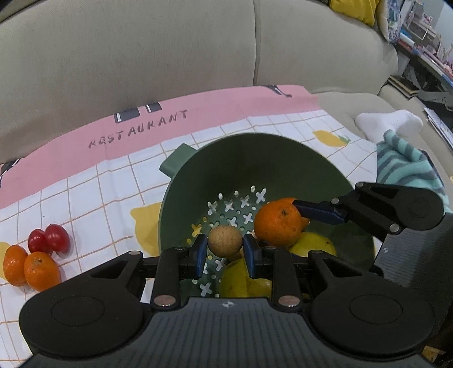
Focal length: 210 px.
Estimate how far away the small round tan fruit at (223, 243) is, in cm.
15.3
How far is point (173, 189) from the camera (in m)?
0.157
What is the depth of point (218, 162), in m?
0.203
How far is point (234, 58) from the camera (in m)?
0.382
